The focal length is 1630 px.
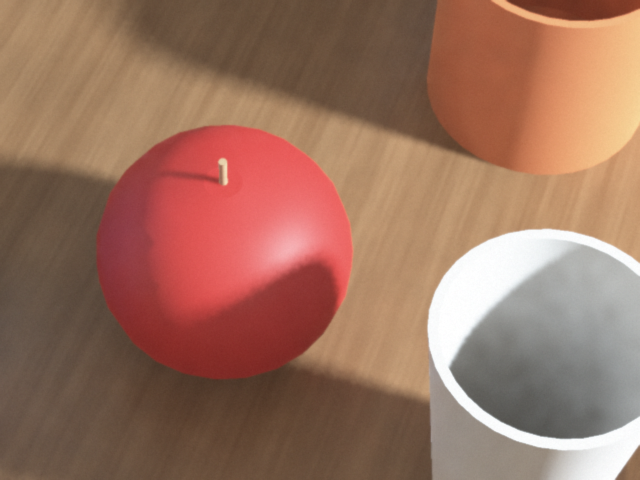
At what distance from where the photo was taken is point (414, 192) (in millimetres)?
589

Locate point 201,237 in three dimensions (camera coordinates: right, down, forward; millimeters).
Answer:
(-35, -1, 487)

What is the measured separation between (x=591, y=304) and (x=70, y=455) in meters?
0.175

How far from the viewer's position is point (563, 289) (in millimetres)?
474

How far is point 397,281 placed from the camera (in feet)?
1.860

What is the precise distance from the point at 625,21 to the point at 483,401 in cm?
13.3

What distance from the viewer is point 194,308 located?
0.489m

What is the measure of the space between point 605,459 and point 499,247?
0.066 metres

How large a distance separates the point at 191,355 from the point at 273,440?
4.8 cm

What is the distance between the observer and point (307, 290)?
0.497m

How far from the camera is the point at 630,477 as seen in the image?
1402 millimetres

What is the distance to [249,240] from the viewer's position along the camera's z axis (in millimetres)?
487

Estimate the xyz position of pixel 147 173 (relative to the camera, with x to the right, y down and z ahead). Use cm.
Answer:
(-5.3, -2.1, 50.3)

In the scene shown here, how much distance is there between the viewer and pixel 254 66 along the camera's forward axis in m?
0.620

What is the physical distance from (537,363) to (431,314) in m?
0.072

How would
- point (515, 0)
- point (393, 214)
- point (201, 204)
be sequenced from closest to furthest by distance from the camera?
point (201, 204), point (393, 214), point (515, 0)

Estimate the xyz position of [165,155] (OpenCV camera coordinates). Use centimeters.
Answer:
(-4.8, -2.6, 50.6)

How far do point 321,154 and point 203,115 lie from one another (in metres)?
0.047

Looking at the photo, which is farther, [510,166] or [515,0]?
[515,0]

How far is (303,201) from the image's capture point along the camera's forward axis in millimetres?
499

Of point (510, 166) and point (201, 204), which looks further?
point (510, 166)

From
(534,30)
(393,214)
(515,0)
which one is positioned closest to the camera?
(534,30)
